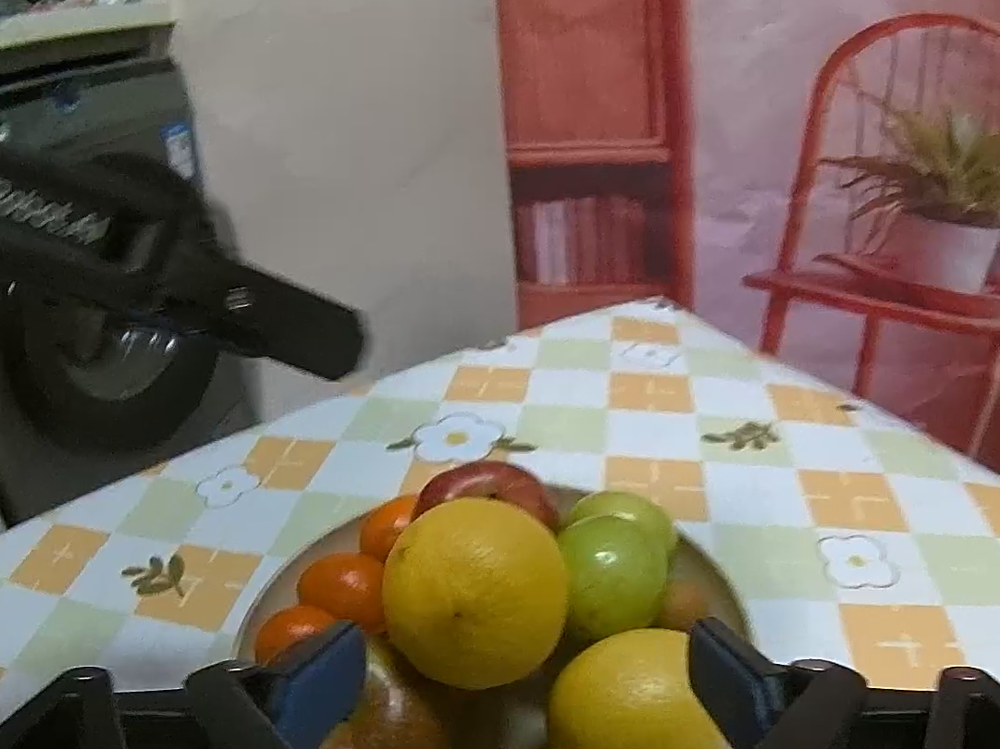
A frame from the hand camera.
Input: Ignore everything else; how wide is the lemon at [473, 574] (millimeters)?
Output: Something like 51 mm.
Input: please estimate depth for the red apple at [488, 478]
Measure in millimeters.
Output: About 268 mm from the camera.
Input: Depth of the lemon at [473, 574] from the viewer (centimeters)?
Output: Roughly 18.1 cm from the viewpoint.
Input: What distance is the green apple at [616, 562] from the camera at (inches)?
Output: Somewhere near 8.8 in.
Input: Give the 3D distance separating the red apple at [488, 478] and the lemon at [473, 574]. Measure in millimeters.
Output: roughly 90 mm
